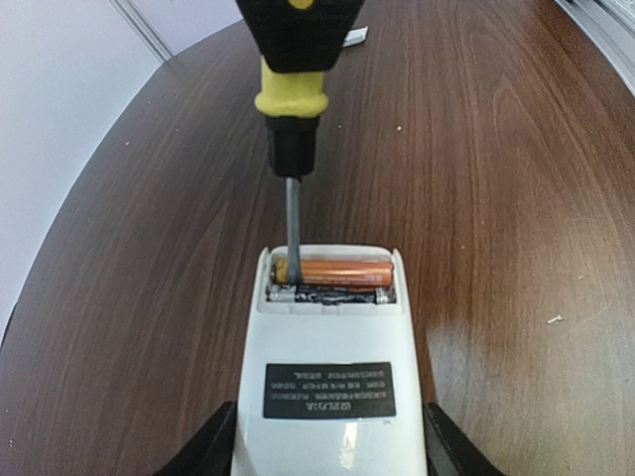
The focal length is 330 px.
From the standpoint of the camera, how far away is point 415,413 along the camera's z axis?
82 millimetres

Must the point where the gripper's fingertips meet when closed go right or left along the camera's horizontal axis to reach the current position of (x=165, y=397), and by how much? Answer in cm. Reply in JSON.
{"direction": "left", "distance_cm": 9.0}

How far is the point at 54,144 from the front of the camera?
435 mm

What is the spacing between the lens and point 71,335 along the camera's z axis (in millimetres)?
232

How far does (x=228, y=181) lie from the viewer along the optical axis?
23.1 cm

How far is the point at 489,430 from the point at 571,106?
0.17 meters

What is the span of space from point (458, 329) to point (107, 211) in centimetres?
35.8

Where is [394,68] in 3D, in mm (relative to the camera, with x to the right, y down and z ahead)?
(52, -135, 223)

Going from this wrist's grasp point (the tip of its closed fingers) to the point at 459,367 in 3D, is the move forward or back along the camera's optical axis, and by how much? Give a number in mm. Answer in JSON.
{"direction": "forward", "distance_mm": 18}

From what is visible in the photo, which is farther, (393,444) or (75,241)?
(75,241)

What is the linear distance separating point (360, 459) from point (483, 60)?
0.24 m

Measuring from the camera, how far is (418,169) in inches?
6.55

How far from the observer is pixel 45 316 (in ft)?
0.91

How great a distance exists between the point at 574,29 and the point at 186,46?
76.5 centimetres

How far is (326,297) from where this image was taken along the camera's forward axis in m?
0.11

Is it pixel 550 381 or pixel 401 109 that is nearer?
pixel 550 381

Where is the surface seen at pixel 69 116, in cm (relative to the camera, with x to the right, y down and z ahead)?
(-47.1, -24.2, 45.8)

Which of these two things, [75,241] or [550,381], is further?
[75,241]

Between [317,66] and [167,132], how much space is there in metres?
0.35

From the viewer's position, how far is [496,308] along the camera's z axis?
116 mm

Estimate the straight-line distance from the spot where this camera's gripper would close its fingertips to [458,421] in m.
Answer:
0.05

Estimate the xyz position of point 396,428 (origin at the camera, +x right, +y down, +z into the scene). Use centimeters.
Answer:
(1.9, 4.8, 7.9)

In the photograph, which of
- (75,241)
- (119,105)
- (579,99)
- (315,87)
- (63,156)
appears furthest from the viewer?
(119,105)

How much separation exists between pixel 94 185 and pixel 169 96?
0.17 meters

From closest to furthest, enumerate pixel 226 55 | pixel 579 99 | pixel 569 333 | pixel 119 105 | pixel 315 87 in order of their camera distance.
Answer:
pixel 315 87, pixel 569 333, pixel 579 99, pixel 226 55, pixel 119 105

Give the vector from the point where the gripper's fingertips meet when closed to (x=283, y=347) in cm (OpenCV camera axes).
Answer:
(-1.4, -2.3, 0.3)

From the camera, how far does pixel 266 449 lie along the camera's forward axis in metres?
0.08
